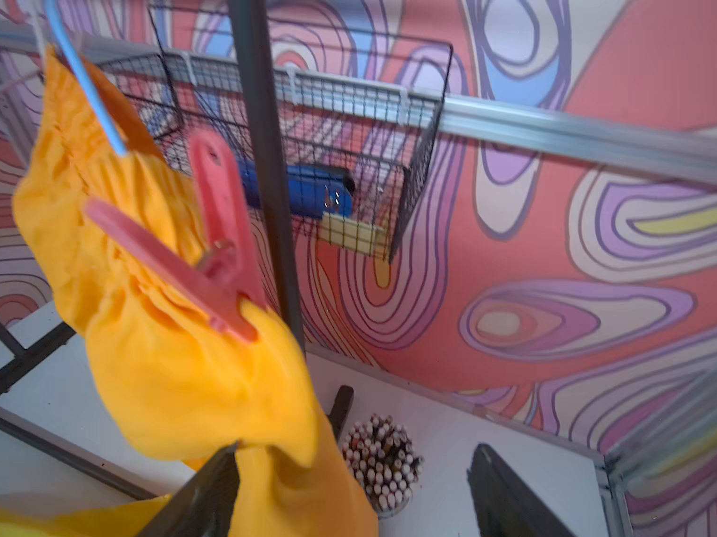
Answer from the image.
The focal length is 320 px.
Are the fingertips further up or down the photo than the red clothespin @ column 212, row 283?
down
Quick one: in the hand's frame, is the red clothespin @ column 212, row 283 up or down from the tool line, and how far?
2.0 in up
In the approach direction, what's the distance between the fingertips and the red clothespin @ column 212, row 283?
about 0.4 in
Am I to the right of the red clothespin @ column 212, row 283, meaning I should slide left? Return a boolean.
true
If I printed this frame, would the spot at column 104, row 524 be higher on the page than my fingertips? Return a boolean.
false
